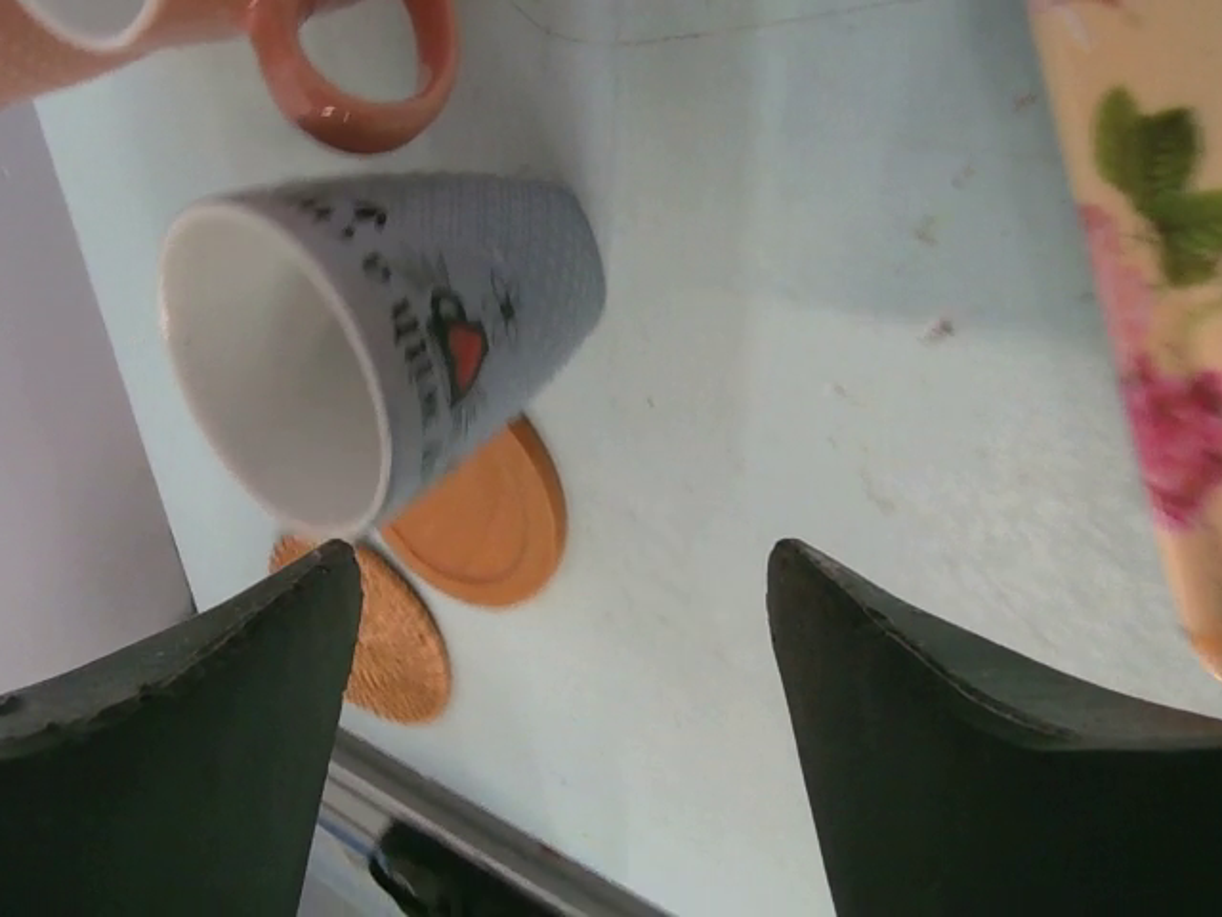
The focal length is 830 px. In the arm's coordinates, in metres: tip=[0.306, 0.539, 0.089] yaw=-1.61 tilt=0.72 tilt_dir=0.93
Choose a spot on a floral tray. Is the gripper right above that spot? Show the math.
Floral tray: at (1207, 86)
Spot straight below the gripper: (741, 412)
Error right in the picture ≈ 0.072 m
Error up in the picture ≈ 0.077 m
Picture right, in the arm's axes = (cos(yaw), sin(yaw)) = (cos(-1.61), sin(-1.61)) = (-0.039, -0.999)
Picture up, in the arm's axes = (-sin(yaw), cos(yaw)) = (0.999, -0.039)
Move = error right * picture right + error up * picture up = 0.072 * (-0.039, -0.999) + 0.077 * (0.999, -0.039) = (0.074, -0.075) m
Target = tip + move = (0.306, 0.539) + (0.074, -0.075) = (0.380, 0.464) m
Length of the move = sqrt(0.074^2 + (-0.075)^2) = 0.105 m
Lined up (within 0.02 m)? 0.105 >= 0.02, so no
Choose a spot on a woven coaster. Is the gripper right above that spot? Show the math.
Woven coaster: at (398, 686)
Spot straight below the gripper: (741, 412)
Error right in the picture ≈ -0.138 m
Error up in the picture ≈ -0.162 m
Picture right, in the arm's axes = (cos(yaw), sin(yaw)) = (cos(-1.61), sin(-1.61)) = (-0.039, -0.999)
Picture up, in the arm's axes = (-sin(yaw), cos(yaw)) = (0.999, -0.039)
Move = error right * picture right + error up * picture up = -0.138 * (-0.039, -0.999) + (-0.162) * (0.999, -0.039) = (-0.156, 0.144) m
Target = tip + move = (0.306, 0.539) + (-0.156, 0.144) = (0.150, 0.683) m
Length of the move = sqrt((-0.156)^2 + 0.144^2) = 0.212 m
Lined up (within 0.02 m)? 0.212 >= 0.02, so no
